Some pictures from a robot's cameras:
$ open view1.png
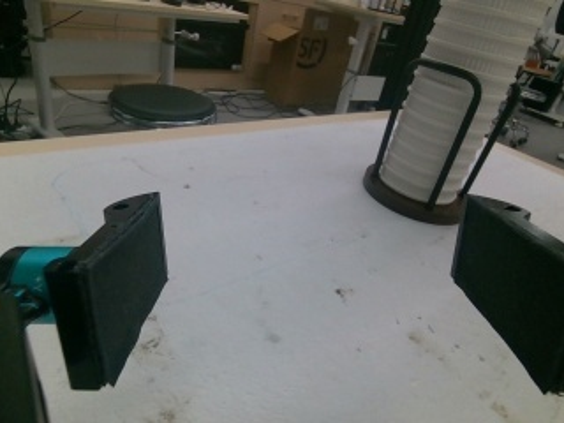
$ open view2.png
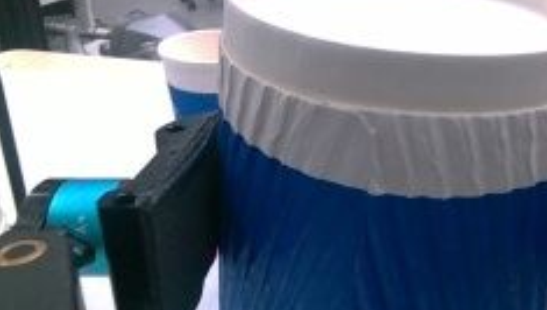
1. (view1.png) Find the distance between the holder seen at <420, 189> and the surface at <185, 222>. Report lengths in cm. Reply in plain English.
The 3D distance between the holder seen at <420, 189> and the surface at <185, 222> comes to 20.8 centimeters.
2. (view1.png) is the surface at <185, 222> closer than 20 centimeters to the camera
Nope.
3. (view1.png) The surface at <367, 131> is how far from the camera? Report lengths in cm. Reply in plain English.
The z-distance from the camera to the surface at <367, 131> is 54.3 centimeters.
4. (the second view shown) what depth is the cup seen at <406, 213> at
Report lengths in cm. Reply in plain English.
The camera sees the cup seen at <406, 213> at a depth of 6.5 centimeters.
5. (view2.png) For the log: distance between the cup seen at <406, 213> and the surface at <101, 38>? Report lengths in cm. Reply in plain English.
Taking depth into account, the cup seen at <406, 213> and the surface at <101, 38> are 265.9 centimeters apart.
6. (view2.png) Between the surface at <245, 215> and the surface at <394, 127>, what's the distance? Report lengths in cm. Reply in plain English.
The vector from the surface at <245, 215> to the surface at <394, 127> has a length of 3.1 centimeters.
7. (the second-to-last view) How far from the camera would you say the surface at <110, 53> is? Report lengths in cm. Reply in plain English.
The z-distance from the camera to the surface at <110, 53> is 170.5 centimeters.
